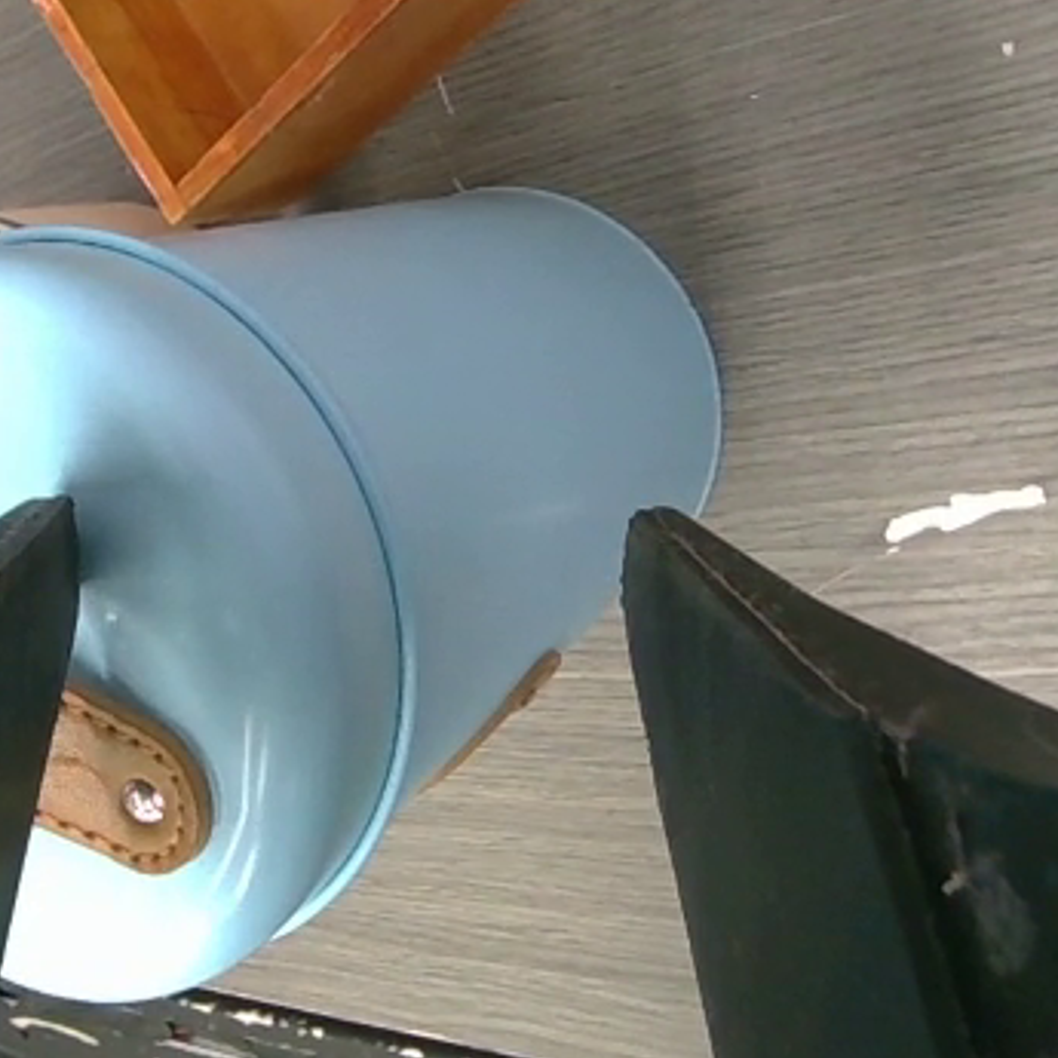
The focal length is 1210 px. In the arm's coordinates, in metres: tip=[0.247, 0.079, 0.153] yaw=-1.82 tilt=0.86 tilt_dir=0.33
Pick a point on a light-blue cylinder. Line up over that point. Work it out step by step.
Light-blue cylinder: pixel (538, 372)
Where the gripper would land: (349, 528)
Gap right in the picture ≈ -0.003 m
Gap up in the picture ≈ 0.009 m
Picture right, in the arm's axes = (cos(yaw), sin(yaw)) = (cos(-1.82), sin(-1.82)) = (-0.247, -0.969)
Picture up, in the arm's axes = (-sin(yaw), cos(yaw)) = (0.969, -0.247)
Move = gap right × picture right + gap up × picture up = -0.003 × (-0.247, -0.969) + 0.009 × (0.969, -0.247) = (0.009, 0.001) m
Target = tip + move = (0.247, 0.079) + (0.009, 0.001) = (0.256, 0.080) m
Length of the move = √(0.009² + 0.001²) = 0.009 m
Already lined up (within 0.02 m)? 0.009 < 0.02, so yes
